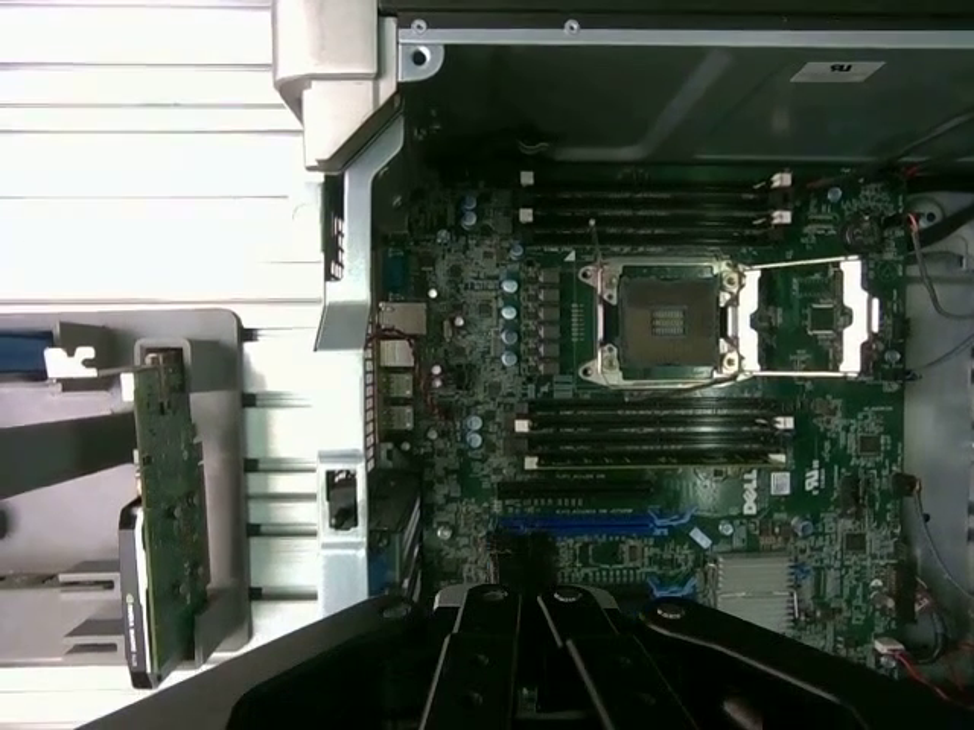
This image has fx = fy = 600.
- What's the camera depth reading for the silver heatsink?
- roughly 34.5 cm
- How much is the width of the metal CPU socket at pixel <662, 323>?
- roughly 5.7 cm
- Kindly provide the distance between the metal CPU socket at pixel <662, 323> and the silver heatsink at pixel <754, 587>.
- roughly 16.2 cm
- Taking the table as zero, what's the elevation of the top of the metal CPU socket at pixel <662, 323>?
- roughly 2.3 cm
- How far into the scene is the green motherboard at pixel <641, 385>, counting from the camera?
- roughly 34.6 cm
